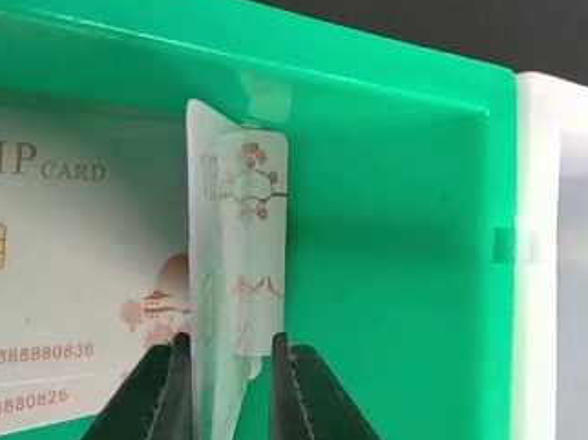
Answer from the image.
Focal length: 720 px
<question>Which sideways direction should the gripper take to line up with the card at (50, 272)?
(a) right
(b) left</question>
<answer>(b) left</answer>
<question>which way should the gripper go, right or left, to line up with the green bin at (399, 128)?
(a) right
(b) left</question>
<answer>(a) right</answer>
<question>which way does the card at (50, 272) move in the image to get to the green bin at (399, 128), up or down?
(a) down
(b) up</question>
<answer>(b) up</answer>
